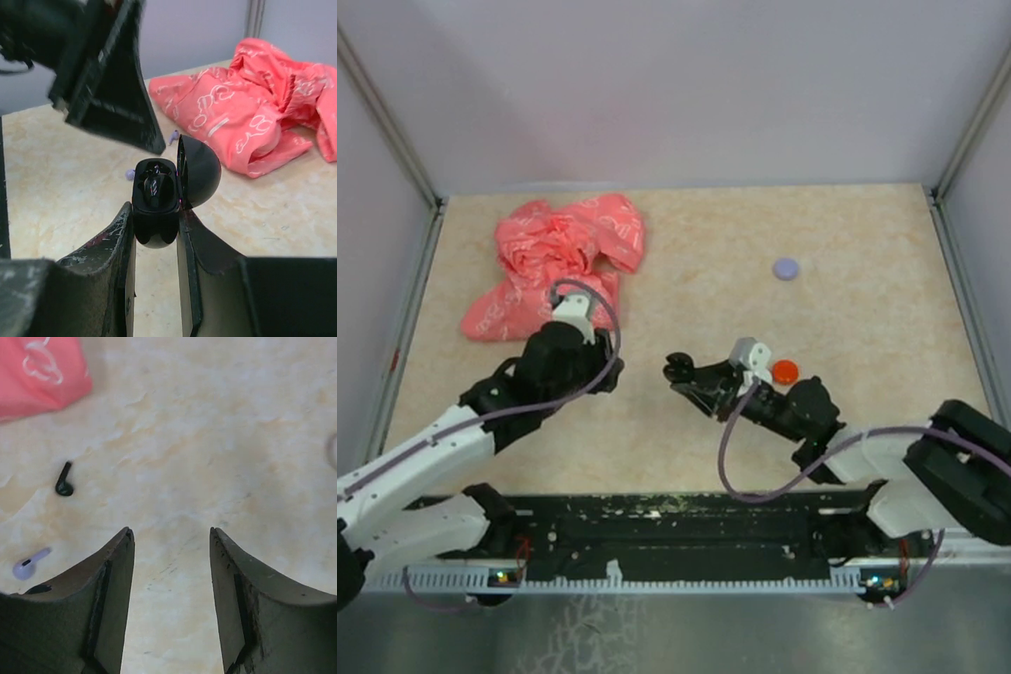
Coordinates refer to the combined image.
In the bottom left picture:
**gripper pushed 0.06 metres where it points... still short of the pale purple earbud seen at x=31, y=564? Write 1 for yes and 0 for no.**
0

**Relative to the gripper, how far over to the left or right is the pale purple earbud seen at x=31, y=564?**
11.9 centimetres left, approximately.

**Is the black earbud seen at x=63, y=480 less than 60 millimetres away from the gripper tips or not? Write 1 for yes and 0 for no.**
0

